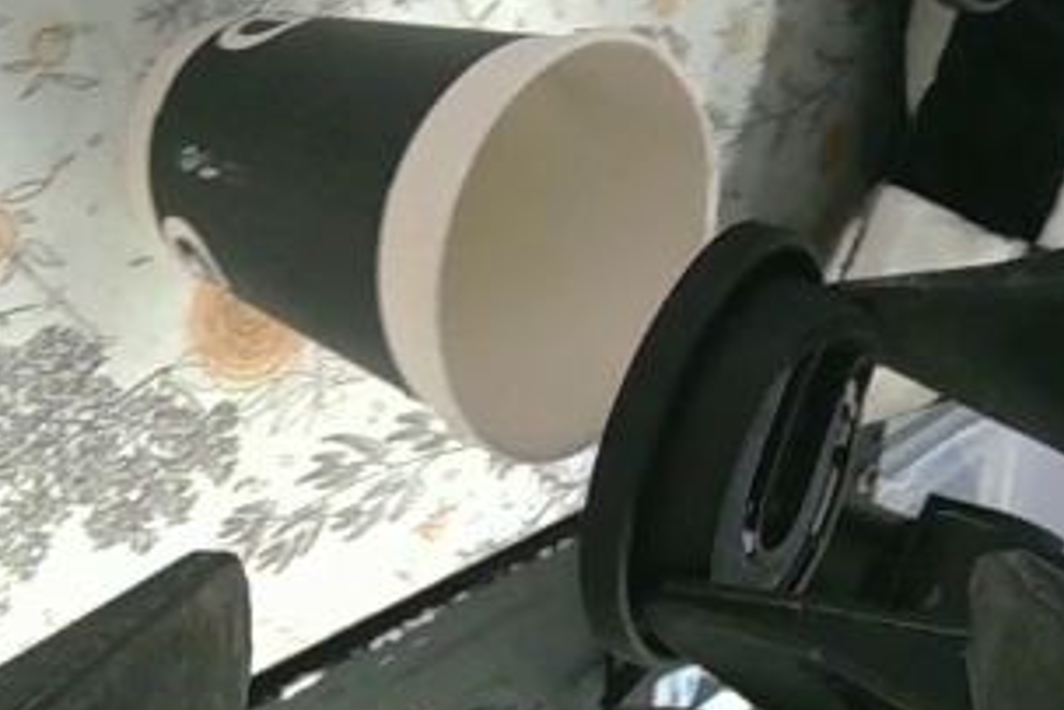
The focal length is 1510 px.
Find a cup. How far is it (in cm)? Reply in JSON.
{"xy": [439, 183], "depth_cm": 26.7}
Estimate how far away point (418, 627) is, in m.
0.472
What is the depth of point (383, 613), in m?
0.458
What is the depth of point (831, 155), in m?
0.601
